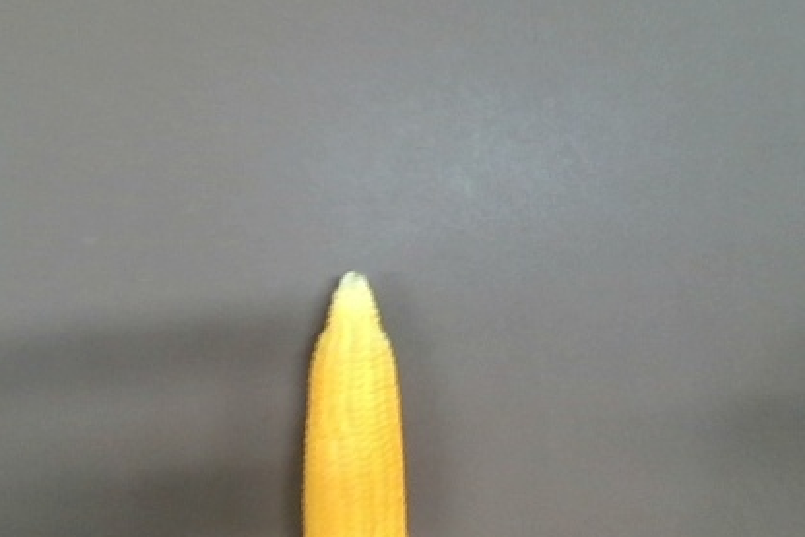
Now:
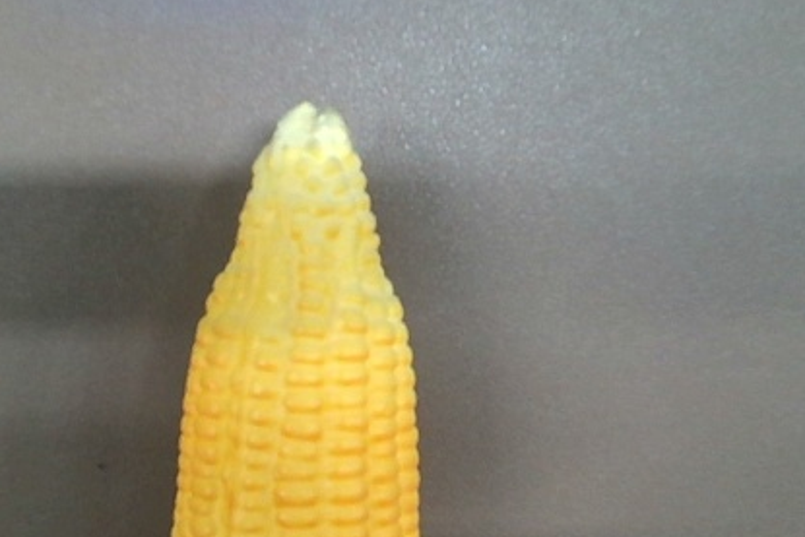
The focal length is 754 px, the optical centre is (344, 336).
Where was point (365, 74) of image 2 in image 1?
[362, 249]
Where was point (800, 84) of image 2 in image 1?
[531, 235]
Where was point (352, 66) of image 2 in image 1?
[357, 246]
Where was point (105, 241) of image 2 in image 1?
[267, 320]
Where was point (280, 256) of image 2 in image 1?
[337, 319]
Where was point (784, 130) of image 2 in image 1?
[528, 253]
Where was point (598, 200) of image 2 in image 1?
[458, 287]
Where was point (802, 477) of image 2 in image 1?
[564, 393]
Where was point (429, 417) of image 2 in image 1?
[402, 380]
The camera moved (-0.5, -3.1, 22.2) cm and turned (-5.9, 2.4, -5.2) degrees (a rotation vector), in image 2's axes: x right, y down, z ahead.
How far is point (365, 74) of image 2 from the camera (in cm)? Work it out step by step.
In image 1: (362, 249)
Lens distortion: small
With the camera's turn undone = (362, 249) rotated by (5.9, -2.4, 5.2) degrees = (342, 170)
Disparity in y = 170 - 74 = 96 px
Pixels from centre = 170 - 336 = -166 px
Depth = (focal length · move down - pixels from centre · move ahead) / disparity = (754 · (-3.1) - (-166) · 22.2) / 96 = (-2337.4 - (-3685.2)) / 96 = 1347.8 / 96 = 14.0 cm
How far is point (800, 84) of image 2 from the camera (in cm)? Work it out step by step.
In image 1: (531, 235)
Lens distortion: small
With the camera's turn undone = (531, 235) rotated by (5.9, -2.4, 5.2) degrees = (513, 172)
Disparity in x = 513 - 800 = -287 px
Pixels from centre = 513 - 344 = 169 px
Depth = (focal length · move right - pixels from centre · move ahead) / disparity = (754 · (-0.5) - 169 · 22.2) / (-287) = (-377 - 3751.8) / (-287) = -4128.8 / (-287) = 14.4 cm
